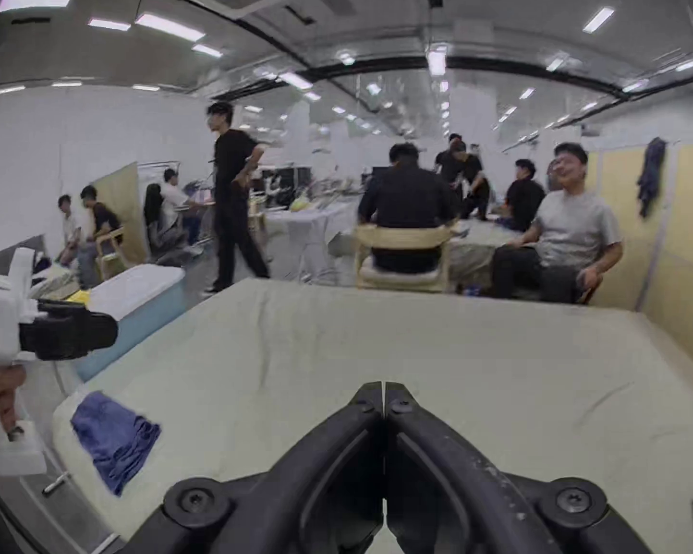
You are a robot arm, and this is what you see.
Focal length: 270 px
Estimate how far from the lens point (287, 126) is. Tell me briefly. Along the camera's viewing axis, point (287, 126) is 723.2 centimeters out.
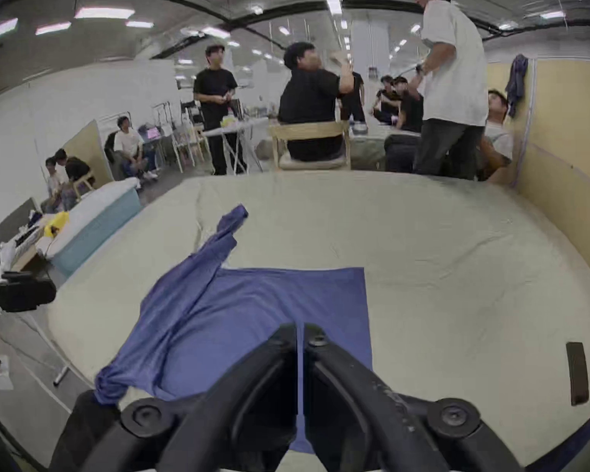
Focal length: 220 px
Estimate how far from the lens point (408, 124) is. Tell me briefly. Along the camera's viewing axis, point (408, 124) is 221.4 centimeters out.
